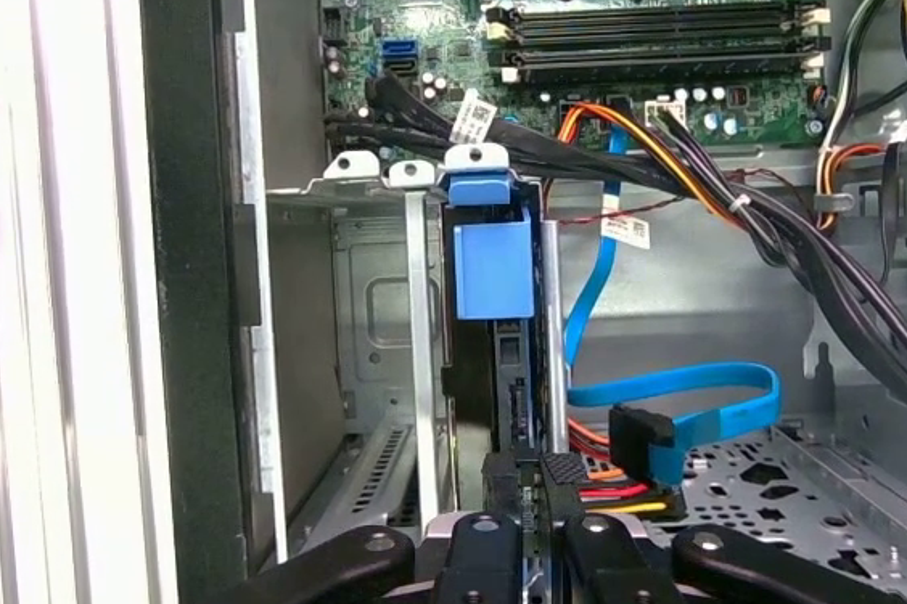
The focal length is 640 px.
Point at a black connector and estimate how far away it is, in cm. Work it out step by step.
Location: (637, 429)
Endpoints: (629, 476), (645, 411)
Apparent size = sqrt((645 - 629)^2 + (476 - 411)^2) = 67 px
Actual size ≈ 1.9 cm
Distance = focal length * actual size / apparent size = 640 * 1.9 / 67 = 18.1 cm
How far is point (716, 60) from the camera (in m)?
0.288
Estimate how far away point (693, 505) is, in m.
0.260
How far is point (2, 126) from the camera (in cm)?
33.9
